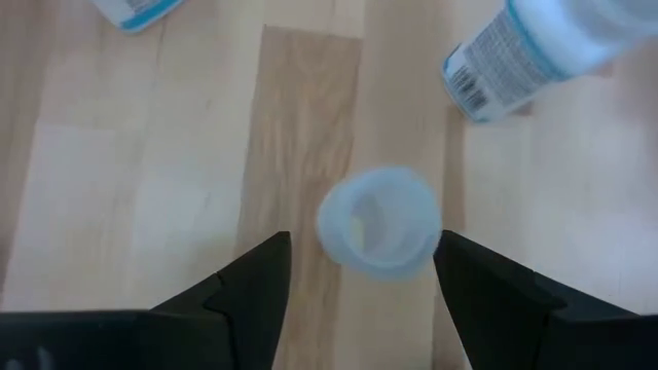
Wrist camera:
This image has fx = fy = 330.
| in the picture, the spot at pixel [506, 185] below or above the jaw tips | above |
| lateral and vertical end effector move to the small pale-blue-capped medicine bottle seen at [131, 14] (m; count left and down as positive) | (0.092, -0.076) |
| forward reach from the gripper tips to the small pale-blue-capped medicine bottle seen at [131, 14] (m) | 0.053 |
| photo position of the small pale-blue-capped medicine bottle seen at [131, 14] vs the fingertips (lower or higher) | higher |
